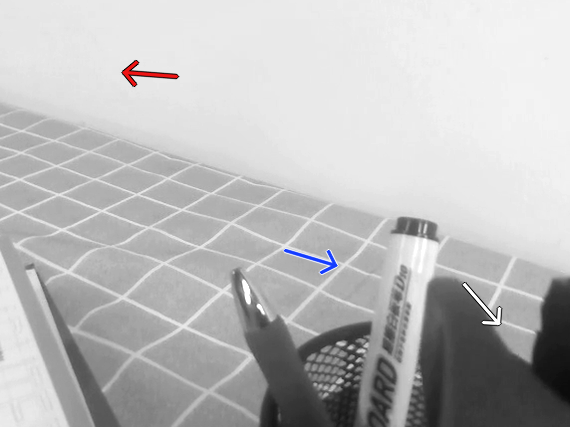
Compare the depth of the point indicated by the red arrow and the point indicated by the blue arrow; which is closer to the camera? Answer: the point indicated by the blue arrow
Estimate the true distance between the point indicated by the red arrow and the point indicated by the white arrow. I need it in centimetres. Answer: 40.5 centimeters
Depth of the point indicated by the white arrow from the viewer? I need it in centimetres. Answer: 38.3 centimeters
